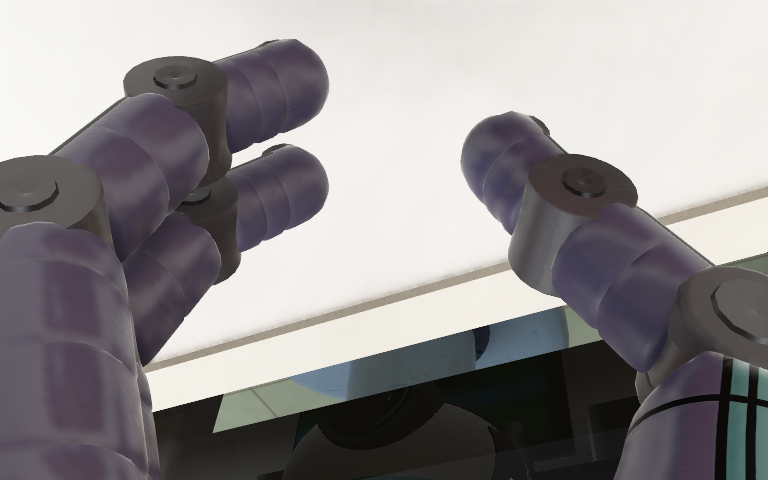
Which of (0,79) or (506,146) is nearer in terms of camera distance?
(506,146)

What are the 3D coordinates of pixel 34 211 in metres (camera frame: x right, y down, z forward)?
(-0.028, -0.002, 0.058)

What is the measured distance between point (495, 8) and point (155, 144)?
0.250 feet

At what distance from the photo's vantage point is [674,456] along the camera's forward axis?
5.4 centimetres

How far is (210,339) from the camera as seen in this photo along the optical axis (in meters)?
0.188

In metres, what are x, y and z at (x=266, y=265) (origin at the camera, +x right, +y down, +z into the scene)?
(-0.027, 0.006, 0.169)

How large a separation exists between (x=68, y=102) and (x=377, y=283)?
0.077 metres

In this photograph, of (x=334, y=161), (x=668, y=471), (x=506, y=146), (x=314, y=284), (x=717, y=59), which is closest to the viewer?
(x=668, y=471)

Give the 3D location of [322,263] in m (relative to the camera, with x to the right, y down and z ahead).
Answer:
(-0.014, 0.005, 0.167)

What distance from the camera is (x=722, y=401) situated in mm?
58

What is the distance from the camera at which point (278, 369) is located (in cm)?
18.9

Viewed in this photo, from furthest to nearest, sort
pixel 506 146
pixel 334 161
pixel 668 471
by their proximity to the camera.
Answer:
pixel 334 161, pixel 506 146, pixel 668 471

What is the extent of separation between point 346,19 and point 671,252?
0.255 feet

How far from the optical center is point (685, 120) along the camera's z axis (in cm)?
13.6

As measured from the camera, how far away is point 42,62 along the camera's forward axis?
5.43 inches

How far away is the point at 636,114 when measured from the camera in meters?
0.136

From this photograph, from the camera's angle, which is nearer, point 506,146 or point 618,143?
point 506,146

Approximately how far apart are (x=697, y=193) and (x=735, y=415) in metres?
0.101

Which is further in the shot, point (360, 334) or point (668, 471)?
point (360, 334)

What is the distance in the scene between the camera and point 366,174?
0.491 feet

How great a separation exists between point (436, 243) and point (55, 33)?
0.284 ft

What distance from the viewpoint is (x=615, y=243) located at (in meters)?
0.073

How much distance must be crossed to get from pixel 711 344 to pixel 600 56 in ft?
0.259
